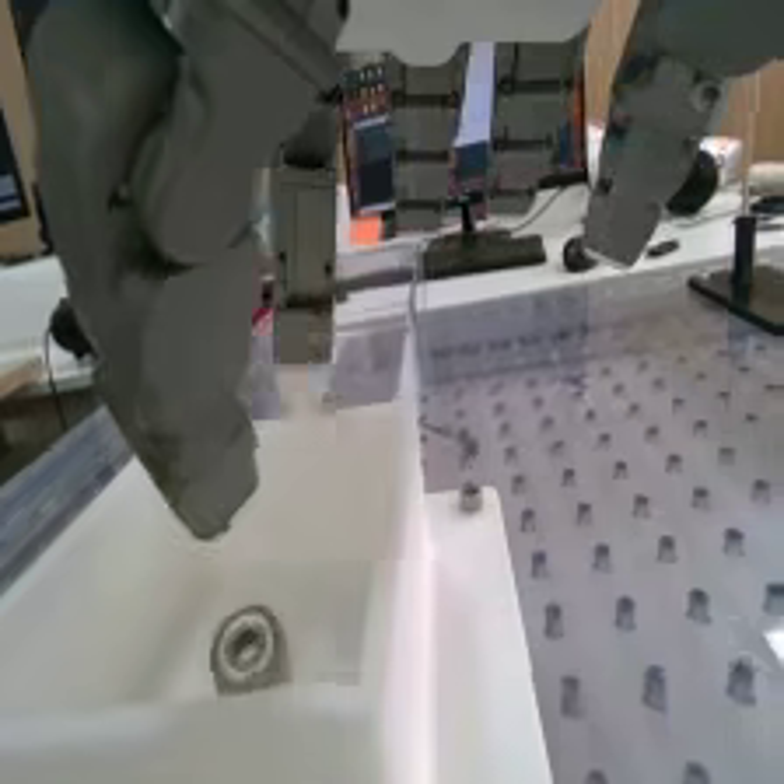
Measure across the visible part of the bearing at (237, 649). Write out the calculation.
Physical span ≈ 2.5 cm
Edge pixels: (211, 649), (285, 649)
Span in the image = 285 - 211 = 74 px
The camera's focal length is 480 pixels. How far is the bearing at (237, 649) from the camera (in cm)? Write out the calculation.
Distance = focal length × physical span / span in the image = 480 × 2.5 / 74 = 16.2 cm
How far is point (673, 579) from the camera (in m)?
0.172
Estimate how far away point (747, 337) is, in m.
0.324
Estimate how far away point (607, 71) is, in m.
2.241
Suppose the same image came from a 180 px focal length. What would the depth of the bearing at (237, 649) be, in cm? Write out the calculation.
Distance = focal length × physical span / span in the image = 180 × 2.5 / 74 = 6.1 cm
